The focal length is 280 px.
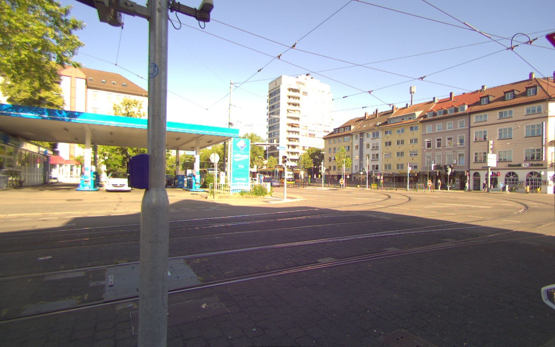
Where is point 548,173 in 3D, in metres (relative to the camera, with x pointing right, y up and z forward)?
(42.31, 0.30, 44.75)

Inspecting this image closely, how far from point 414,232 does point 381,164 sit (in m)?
69.1

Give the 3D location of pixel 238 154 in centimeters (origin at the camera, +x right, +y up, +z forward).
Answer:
(-291, 144, 1982)

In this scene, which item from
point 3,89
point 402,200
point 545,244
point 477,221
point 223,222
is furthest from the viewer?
point 3,89

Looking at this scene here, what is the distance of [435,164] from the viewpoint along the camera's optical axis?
59.7 metres

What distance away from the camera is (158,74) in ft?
5.48

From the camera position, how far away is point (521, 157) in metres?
47.7

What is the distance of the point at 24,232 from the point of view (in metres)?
6.41

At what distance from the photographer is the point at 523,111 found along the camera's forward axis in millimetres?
47622

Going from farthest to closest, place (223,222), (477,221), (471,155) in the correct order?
(471,155) → (477,221) → (223,222)

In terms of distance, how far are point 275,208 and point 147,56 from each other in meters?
10.8

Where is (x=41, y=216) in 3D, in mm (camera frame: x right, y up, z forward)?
(-8189, -1339, 9771)

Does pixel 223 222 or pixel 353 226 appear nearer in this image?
pixel 353 226

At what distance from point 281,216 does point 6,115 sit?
1949cm

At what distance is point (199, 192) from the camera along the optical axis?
848 inches

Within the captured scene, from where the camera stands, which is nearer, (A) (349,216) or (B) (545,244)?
(B) (545,244)

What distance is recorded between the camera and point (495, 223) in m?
8.74

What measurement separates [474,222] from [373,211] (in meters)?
3.50

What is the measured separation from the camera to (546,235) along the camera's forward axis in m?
7.11

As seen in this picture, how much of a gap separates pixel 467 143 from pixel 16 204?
6423 centimetres

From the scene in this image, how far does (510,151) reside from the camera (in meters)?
49.0

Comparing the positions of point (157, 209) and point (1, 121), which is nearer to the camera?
point (157, 209)

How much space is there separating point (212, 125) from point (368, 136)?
60974 millimetres
